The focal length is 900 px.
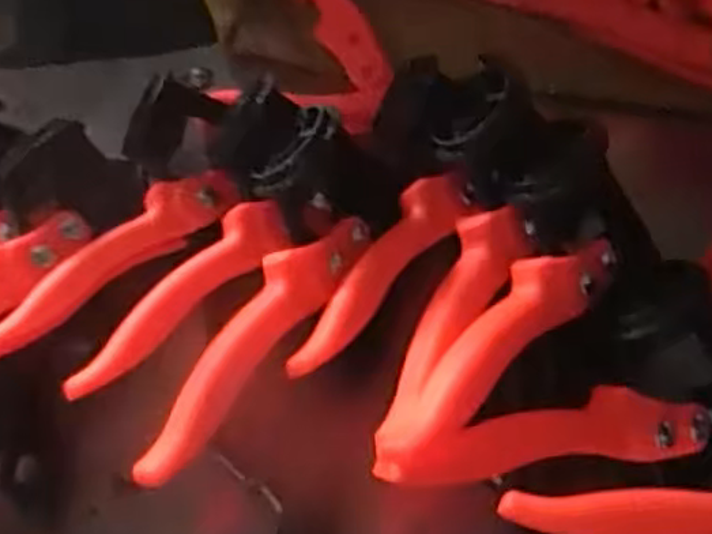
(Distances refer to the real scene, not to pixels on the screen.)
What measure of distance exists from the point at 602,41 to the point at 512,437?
8.33 inches

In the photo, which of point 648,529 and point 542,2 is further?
point 542,2

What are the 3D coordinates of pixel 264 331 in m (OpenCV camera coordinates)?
(-0.033, 0.023, 0.326)

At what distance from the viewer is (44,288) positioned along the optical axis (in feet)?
1.110

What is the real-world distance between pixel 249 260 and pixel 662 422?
0.162 m

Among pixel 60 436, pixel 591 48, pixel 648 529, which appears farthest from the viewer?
pixel 591 48

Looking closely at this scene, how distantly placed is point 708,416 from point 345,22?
22.9cm

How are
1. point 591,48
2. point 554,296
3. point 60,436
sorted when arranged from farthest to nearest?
point 591,48 > point 60,436 > point 554,296

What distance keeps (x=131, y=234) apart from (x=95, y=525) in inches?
4.42

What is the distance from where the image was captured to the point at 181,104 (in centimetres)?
39.1

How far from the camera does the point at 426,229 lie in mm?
351

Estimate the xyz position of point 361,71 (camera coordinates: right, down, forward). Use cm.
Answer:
(0.2, -8.9, 40.9)

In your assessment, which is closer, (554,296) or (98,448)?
(554,296)

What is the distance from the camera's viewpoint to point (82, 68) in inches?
17.35

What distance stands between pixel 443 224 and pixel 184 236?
10.4cm

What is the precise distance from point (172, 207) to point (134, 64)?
11.7 cm

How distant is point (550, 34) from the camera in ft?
1.390

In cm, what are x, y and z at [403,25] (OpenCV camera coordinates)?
(2.4, -12.0, 44.6)

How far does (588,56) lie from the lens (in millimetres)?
419

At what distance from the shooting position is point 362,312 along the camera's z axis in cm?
32.8

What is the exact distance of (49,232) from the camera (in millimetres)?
352

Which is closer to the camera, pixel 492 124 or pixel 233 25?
pixel 492 124

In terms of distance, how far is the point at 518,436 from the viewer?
11.80 inches
